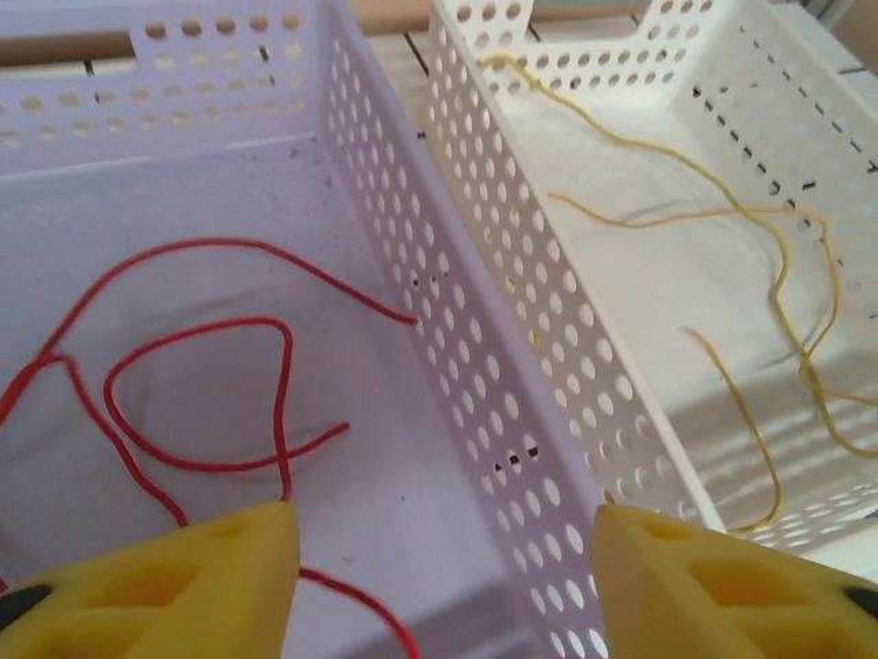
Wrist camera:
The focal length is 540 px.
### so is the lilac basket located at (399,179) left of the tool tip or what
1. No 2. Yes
2.

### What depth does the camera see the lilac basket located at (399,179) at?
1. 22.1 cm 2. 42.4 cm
1.

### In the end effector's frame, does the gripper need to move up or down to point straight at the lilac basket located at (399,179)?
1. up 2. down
1.

